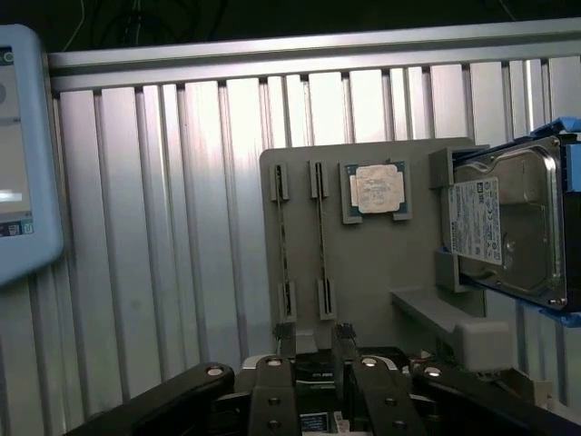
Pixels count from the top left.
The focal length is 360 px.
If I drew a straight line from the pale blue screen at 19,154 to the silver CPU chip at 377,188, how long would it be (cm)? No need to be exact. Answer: 32 cm or so.
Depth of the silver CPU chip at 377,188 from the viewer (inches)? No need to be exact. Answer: 13 in.
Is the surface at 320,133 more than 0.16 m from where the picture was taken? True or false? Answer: True
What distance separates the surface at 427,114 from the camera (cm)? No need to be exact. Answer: 35 cm, roughly.
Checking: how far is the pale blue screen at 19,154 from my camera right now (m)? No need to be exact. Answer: 0.31 m from the camera.
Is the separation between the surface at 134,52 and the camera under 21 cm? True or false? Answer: False
